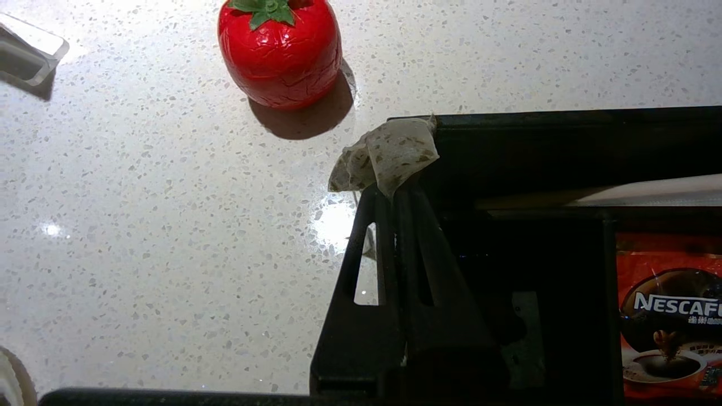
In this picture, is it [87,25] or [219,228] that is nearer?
[219,228]

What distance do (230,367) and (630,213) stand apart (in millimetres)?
210

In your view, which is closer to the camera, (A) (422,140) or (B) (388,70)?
(A) (422,140)

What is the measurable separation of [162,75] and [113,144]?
2.45 inches

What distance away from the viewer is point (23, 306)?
0.744 ft

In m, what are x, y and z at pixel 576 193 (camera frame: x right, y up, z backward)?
(0.099, 0.007, -0.164)

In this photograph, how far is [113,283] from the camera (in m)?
0.23

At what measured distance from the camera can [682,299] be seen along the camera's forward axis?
0.15m

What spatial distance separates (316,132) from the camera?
0.24 metres

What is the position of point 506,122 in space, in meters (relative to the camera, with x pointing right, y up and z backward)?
(0.055, 0.032, -0.135)

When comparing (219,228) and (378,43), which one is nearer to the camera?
(219,228)

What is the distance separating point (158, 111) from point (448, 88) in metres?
0.21

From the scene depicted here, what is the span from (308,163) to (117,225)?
133 mm

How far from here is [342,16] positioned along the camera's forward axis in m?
0.27

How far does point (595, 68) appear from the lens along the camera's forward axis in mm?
240

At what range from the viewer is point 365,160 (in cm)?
12.1

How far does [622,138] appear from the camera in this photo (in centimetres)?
14.0

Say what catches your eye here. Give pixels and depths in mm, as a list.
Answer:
- small pale tea bag (389, 155): 111 mm
- red sachet (668, 316): 151 mm
- black tray (564, 119): 134 mm
